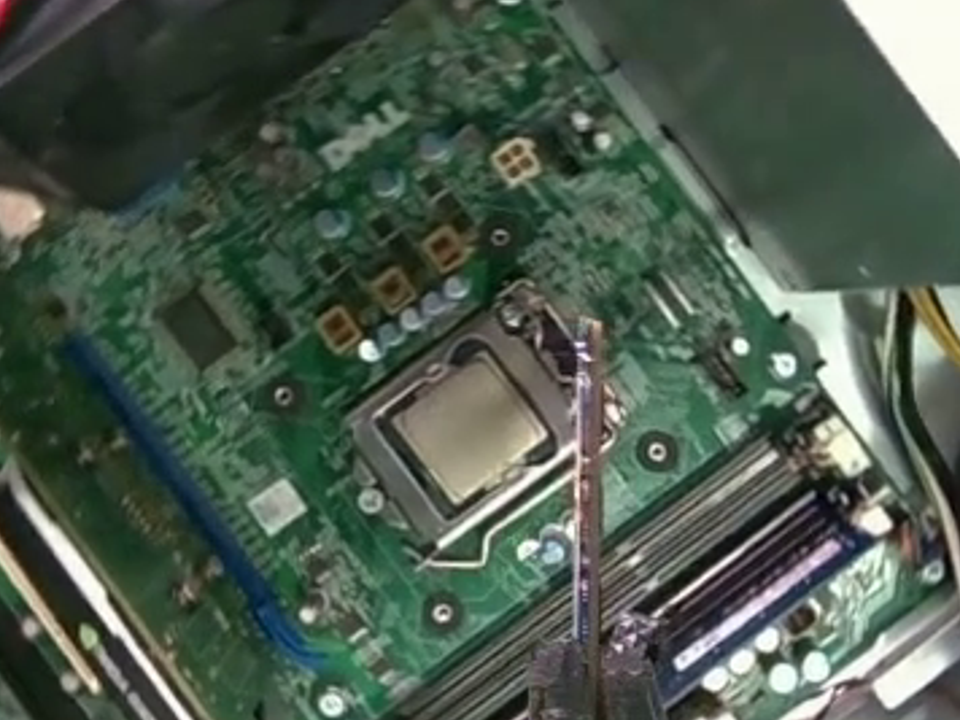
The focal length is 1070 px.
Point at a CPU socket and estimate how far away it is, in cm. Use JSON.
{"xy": [465, 430], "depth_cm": 29.5}
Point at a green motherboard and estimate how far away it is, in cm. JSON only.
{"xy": [273, 389], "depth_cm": 29.9}
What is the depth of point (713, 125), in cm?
26.9
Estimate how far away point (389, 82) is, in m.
0.304
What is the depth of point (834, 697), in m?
0.310
